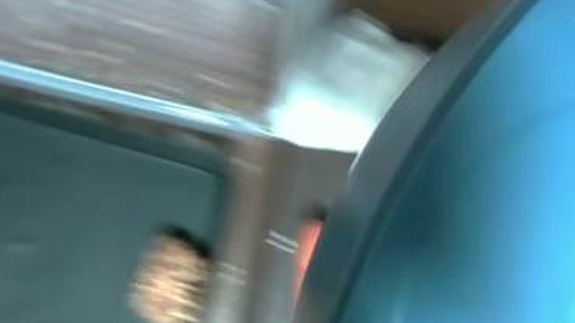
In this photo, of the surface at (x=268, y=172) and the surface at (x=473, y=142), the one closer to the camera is the surface at (x=473, y=142).
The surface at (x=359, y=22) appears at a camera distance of 38.3 centimeters.
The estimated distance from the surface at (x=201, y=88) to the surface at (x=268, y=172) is 7.8 centimeters.
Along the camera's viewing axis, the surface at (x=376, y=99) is 36.9 centimeters out.
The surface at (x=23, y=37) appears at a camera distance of 36.1 centimeters.
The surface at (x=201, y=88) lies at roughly 37.3 centimeters from the camera.
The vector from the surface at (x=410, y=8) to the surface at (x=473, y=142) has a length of 32.5 centimeters.
